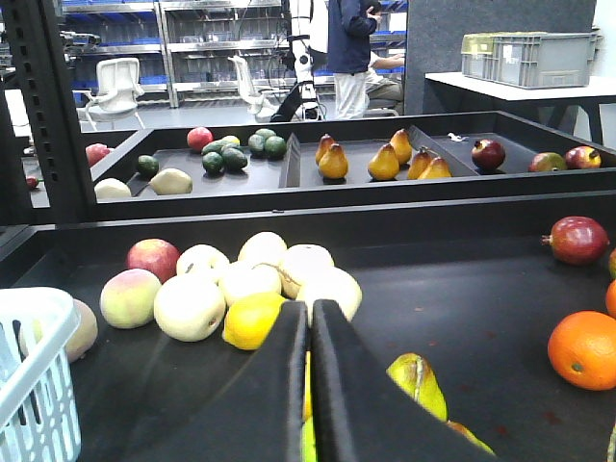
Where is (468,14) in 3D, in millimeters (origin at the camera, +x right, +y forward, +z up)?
(951, 2812, 1188)

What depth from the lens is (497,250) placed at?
2.615ft

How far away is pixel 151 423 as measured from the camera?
18.94 inches

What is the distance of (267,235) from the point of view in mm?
721

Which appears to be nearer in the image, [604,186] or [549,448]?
[549,448]

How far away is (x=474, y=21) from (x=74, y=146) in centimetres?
265.1

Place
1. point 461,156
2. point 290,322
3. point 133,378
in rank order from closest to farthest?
1. point 290,322
2. point 133,378
3. point 461,156

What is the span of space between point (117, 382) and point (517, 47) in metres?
2.141

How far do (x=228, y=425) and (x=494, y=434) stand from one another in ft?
1.508

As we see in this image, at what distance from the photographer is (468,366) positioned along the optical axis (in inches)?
21.14

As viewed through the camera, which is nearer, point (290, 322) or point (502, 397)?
point (290, 322)

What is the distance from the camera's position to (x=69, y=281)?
76.7 cm

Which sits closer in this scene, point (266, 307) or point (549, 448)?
point (549, 448)

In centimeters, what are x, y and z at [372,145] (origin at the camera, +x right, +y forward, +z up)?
(20.8, 150.3, 22.5)

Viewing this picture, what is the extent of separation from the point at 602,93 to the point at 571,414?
1.834 metres

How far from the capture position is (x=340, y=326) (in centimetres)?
10.1

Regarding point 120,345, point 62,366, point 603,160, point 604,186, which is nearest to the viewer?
point 62,366

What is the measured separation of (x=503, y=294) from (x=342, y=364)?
2.139ft

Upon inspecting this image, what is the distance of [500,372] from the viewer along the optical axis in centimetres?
52.6

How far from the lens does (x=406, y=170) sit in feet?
3.991

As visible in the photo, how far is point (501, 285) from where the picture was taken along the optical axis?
694mm

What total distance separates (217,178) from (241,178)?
0.063 meters

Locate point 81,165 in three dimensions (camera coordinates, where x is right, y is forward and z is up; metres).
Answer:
(-0.392, 0.837, 0.091)
